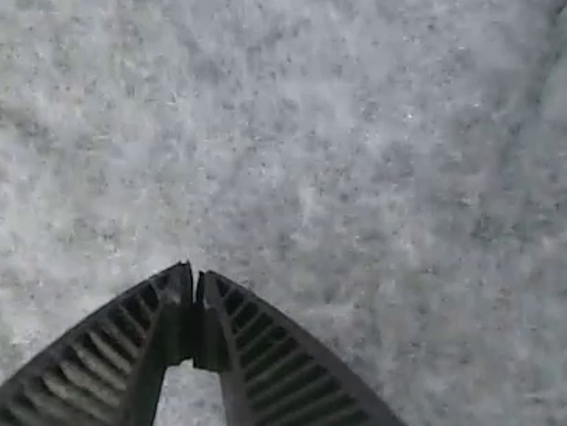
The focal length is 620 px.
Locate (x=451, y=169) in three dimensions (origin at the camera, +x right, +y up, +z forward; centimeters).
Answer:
(3.7, 1.0, 14.1)

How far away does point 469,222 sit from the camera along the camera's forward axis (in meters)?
0.140

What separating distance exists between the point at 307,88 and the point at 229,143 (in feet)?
0.072

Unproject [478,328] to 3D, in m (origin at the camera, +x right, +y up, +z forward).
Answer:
(0.041, -0.024, 0.137)

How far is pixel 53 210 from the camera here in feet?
0.463

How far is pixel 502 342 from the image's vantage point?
5.39 inches

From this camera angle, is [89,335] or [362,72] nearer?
[89,335]

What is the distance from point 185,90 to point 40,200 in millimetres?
42

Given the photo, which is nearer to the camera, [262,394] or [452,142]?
[262,394]

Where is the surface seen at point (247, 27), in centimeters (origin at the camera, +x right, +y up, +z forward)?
(-0.8, 4.4, 14.5)

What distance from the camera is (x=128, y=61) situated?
145mm

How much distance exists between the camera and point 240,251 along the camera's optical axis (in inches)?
5.49

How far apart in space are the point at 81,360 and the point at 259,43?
82 mm

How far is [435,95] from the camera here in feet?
0.467

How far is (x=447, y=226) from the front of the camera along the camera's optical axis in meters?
0.139

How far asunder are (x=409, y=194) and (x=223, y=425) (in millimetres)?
64

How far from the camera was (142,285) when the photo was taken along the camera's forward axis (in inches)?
4.69

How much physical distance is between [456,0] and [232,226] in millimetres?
73

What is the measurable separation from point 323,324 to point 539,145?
0.201 feet

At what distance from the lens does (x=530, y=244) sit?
5.47 inches

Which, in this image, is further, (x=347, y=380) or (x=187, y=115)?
(x=187, y=115)
